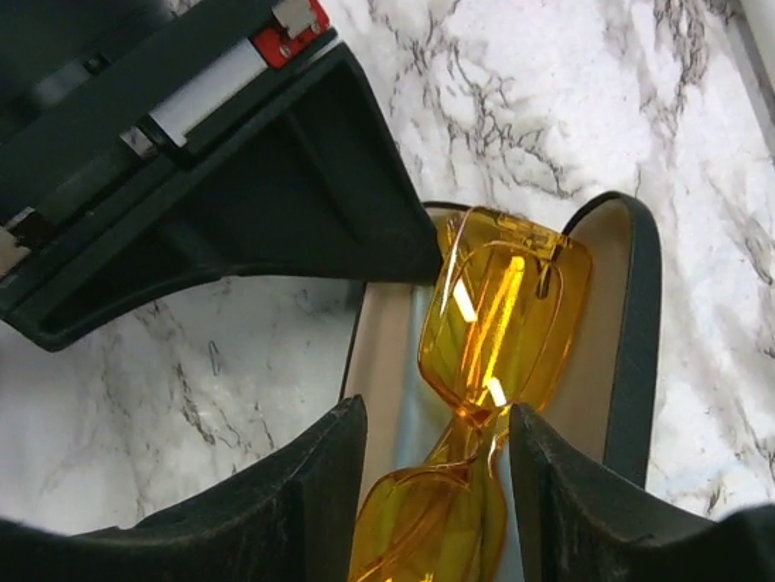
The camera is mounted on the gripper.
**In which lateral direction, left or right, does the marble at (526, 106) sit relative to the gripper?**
Going by the photo, right.

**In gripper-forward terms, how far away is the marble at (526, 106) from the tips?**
I'd say 5.3 in.

